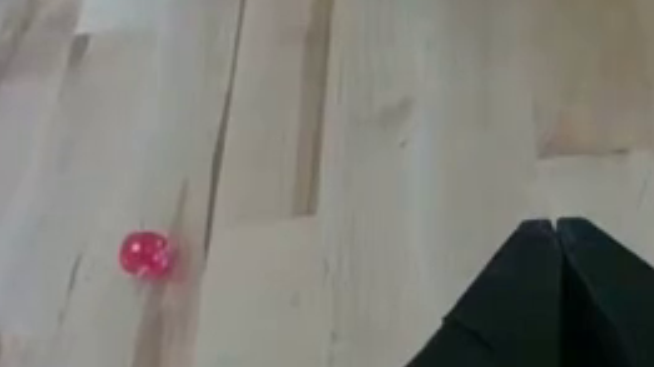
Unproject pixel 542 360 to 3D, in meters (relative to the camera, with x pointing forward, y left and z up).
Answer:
(0.067, -0.018, -0.015)

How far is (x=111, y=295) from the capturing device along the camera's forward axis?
13.29 inches

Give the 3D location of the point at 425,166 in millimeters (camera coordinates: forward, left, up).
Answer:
(316, -39, 7)

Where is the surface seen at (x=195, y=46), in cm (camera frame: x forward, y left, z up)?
(38.7, 5.9, 6.4)

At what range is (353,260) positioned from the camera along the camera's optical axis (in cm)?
30.9

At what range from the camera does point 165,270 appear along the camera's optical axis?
1.097 ft

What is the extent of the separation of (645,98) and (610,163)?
1.25 inches

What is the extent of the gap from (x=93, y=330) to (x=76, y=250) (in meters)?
0.04

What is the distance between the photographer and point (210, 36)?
0.39 meters

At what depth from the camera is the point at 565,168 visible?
29.5 centimetres

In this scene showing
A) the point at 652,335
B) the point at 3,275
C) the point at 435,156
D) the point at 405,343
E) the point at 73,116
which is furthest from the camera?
the point at 73,116

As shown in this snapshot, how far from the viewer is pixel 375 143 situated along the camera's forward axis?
32.9 centimetres

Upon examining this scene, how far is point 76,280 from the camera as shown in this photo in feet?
1.14

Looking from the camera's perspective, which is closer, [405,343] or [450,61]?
[405,343]

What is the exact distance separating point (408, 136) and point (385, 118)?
0.01 metres

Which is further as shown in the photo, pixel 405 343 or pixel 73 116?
pixel 73 116

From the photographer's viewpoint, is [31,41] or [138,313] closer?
[138,313]

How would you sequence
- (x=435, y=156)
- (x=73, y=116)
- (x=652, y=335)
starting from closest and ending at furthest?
(x=652, y=335) < (x=435, y=156) < (x=73, y=116)

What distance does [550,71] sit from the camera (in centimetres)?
31.7

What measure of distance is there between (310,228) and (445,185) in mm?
54

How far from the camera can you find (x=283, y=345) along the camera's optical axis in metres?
0.30

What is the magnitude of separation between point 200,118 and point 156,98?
28 mm

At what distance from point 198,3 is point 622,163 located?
0.715 feet
